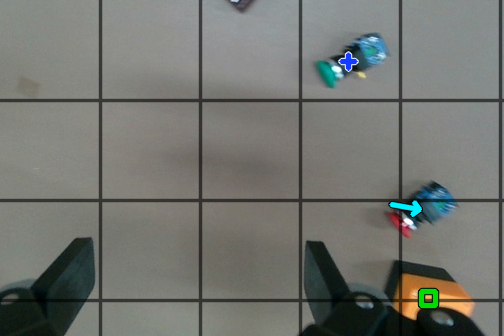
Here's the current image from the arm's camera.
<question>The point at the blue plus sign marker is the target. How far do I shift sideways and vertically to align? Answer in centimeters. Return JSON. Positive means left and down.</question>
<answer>{"left_cm": -15.9, "down_cm": -9.6}</answer>
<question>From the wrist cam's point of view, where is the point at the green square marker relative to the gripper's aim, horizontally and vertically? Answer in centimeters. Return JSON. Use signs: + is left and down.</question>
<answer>{"left_cm": -26.9, "down_cm": 20.1}</answer>
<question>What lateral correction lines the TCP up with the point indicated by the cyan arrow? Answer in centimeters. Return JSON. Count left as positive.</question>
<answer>{"left_cm": -26.7}</answer>
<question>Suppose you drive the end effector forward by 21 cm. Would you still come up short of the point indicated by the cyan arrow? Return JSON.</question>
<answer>{"result": true}</answer>
